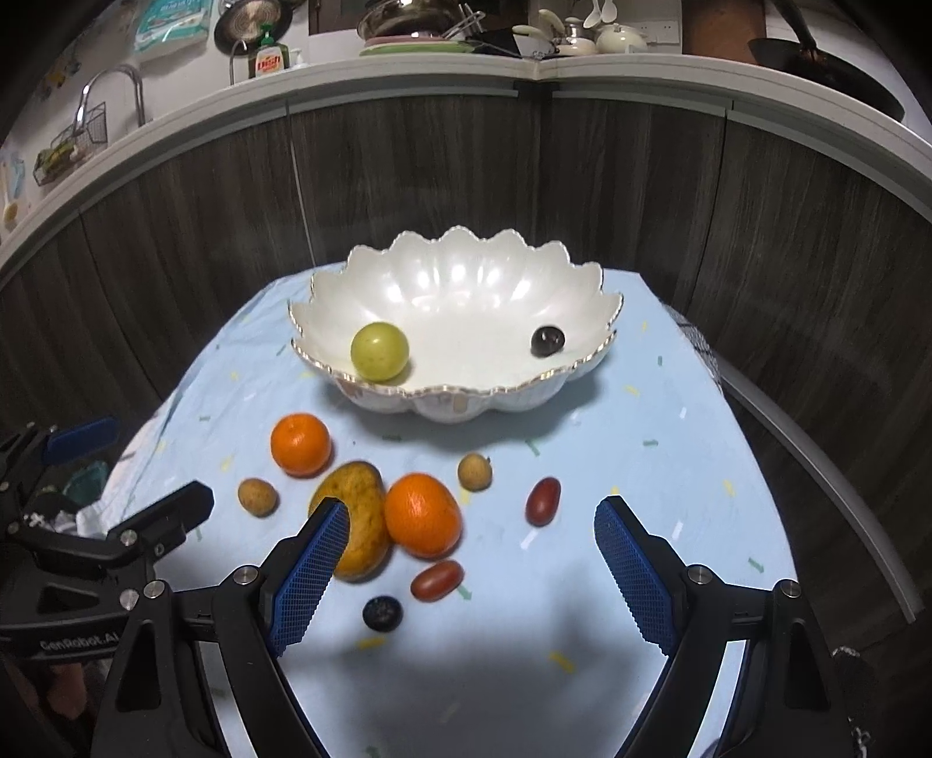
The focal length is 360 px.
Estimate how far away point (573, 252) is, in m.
0.603
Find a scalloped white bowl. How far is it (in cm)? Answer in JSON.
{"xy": [454, 279], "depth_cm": 39.5}
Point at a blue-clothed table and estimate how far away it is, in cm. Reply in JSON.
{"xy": [670, 408], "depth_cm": 26.7}
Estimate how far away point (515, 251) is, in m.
0.379
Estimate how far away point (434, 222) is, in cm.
58.7
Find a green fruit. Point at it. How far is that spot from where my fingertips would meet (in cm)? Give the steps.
Where the fingertips would meet: at (474, 500), depth ≈ 12.9 cm
Green fruit: at (380, 351), depth ≈ 25.6 cm
Forward = object depth - fingertip depth = 25.6 - 12.9 = 12.7 cm
Right of the fingertips ≈ -6.8 cm
Down from the fingertips ≈ -7.3 cm
Straight-line distance = sqrt(forward^2 + right^2 + down^2) = sqrt(12.7^2 + (-6.8)^2 + (-7.3)^2) = 16.1 cm
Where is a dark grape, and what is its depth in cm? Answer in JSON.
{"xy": [547, 340], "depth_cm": 29.5}
